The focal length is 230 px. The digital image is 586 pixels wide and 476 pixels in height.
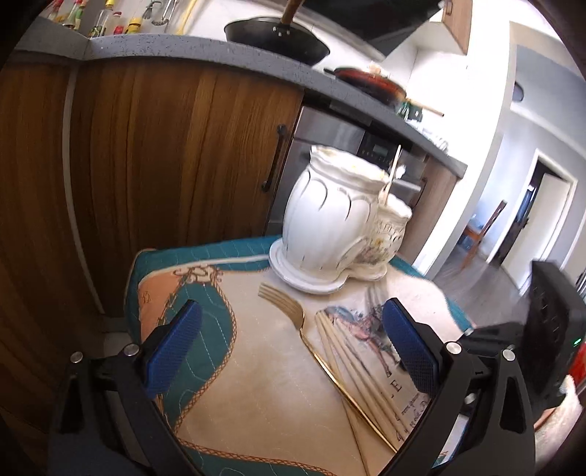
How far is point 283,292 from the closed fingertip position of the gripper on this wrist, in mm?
120

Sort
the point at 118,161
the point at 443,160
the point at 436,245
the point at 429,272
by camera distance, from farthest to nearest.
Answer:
the point at 429,272 > the point at 436,245 > the point at 443,160 > the point at 118,161

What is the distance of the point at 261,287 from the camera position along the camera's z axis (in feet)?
0.793

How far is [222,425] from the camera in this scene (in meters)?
0.111

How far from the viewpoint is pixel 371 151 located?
57.4 centimetres

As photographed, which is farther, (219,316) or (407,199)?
(407,199)

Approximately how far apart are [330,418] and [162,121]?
1.552 feet

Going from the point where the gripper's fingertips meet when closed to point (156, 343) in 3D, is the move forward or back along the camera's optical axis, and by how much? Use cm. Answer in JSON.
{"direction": "back", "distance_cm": 6.3}

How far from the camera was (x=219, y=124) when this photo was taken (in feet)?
1.212

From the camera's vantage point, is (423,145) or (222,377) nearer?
(222,377)

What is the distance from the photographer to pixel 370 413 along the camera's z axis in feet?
0.469

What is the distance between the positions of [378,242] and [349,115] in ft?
1.710

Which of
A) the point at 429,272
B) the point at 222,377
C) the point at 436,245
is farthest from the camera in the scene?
the point at 429,272

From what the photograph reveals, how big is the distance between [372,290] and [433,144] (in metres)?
0.675

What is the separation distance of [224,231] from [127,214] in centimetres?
23.2

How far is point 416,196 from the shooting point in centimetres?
82.7

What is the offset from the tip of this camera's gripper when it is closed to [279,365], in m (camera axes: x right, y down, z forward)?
(-0.008, 0.072, 0.041)

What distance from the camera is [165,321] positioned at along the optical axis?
16.7cm

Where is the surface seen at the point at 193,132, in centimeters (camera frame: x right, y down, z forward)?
(-17.9, -19.8, 35.5)

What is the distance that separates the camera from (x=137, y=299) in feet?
0.692

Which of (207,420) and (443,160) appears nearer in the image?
(207,420)

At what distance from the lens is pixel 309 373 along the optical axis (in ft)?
0.562

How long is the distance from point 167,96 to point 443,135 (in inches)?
52.57

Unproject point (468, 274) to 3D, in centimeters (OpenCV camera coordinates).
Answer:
(193.5, 36.7, 186.7)

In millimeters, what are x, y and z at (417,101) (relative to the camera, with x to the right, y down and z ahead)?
(569, -619, 746)

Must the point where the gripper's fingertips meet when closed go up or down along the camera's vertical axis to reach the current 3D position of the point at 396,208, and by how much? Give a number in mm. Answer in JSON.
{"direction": "up", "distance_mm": 78}

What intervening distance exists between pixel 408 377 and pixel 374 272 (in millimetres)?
150
